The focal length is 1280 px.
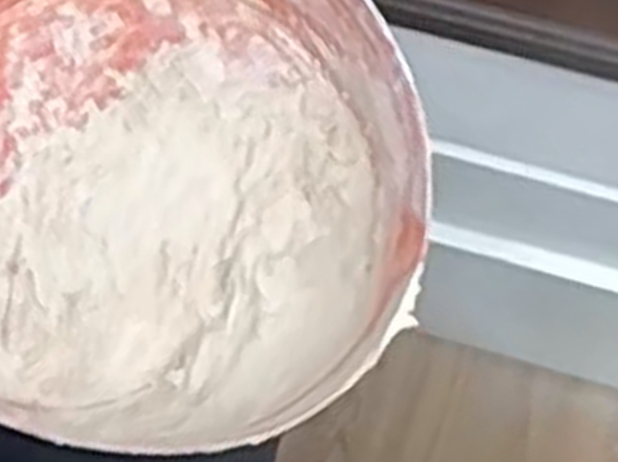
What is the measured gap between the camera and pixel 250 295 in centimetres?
48.2

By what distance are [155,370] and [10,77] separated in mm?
131

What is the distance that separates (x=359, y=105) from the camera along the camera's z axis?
50.4 cm

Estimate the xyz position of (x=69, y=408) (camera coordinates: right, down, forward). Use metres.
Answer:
(-0.090, 0.067, 0.477)

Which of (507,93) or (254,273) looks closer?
(254,273)

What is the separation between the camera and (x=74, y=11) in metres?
0.515

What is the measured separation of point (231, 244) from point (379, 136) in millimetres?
71

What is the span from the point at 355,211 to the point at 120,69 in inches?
4.34

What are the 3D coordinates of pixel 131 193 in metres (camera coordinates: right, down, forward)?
(-0.070, -0.015, 0.502)

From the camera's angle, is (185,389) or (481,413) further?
(481,413)

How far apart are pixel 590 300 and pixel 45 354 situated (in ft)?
1.921

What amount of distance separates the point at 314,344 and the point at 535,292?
0.540 metres

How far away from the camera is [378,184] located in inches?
19.54

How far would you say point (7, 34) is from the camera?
0.512 m

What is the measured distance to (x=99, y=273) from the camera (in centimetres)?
48.9

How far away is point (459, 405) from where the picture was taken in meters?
0.974

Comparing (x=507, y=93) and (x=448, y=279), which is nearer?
(x=507, y=93)

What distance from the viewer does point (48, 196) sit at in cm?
49.5

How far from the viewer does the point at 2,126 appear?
50.3 cm

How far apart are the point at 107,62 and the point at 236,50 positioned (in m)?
0.052

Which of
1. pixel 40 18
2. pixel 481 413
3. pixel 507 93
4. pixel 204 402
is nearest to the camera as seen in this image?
pixel 204 402

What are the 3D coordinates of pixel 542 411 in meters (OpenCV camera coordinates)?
(0.179, 0.139, 0.975)

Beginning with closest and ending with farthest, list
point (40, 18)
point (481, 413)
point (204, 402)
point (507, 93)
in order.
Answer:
1. point (204, 402)
2. point (40, 18)
3. point (507, 93)
4. point (481, 413)
